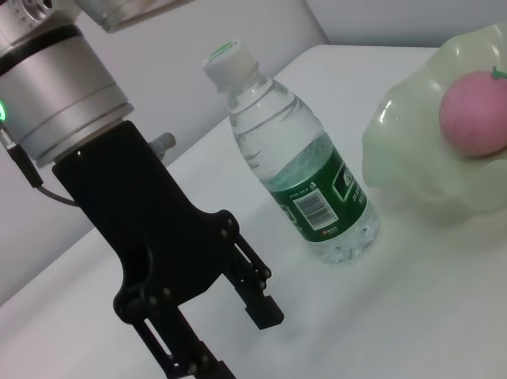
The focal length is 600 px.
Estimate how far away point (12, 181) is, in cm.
76.5
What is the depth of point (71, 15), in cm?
30.2
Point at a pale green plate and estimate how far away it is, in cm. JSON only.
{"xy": [421, 174], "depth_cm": 47.5}
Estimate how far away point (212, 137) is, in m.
0.830
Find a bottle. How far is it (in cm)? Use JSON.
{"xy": [298, 190], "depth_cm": 42.6}
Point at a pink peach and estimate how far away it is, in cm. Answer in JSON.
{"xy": [484, 105], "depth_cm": 43.8}
